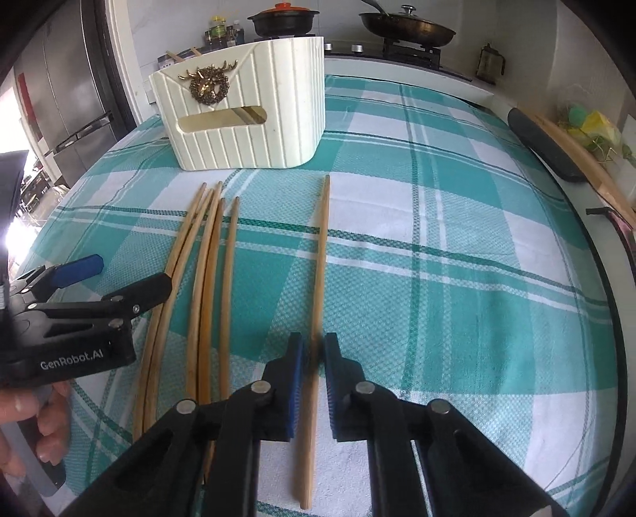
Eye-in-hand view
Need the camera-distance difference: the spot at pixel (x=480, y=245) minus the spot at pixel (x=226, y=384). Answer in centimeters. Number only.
4.6
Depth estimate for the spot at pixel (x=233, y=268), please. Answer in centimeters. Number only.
15.4
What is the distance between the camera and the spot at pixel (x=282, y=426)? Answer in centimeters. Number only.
6.2
